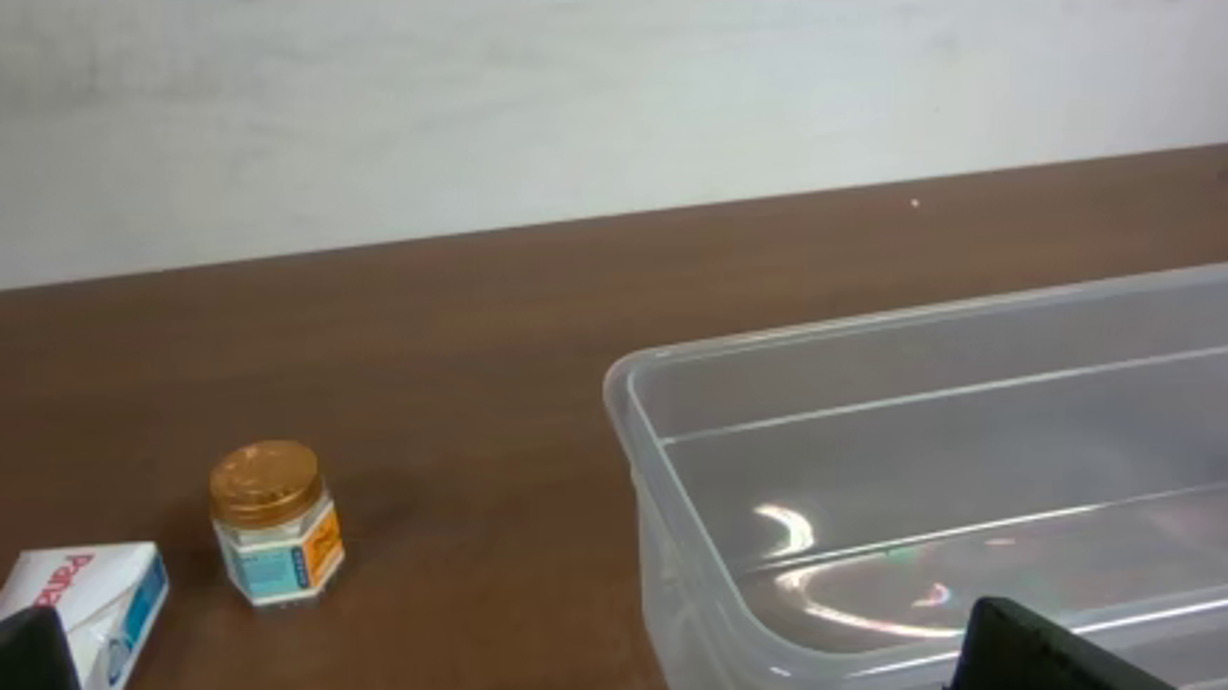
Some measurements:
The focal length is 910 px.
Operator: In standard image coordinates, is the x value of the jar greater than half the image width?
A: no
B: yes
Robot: A
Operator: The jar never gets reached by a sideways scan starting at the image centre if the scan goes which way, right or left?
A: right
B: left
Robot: A
